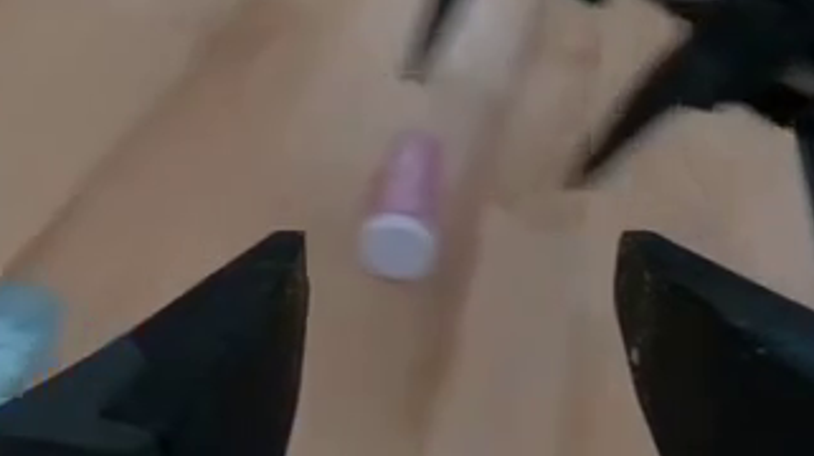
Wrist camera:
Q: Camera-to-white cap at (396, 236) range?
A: 301 millimetres
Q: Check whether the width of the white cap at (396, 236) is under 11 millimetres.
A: nope
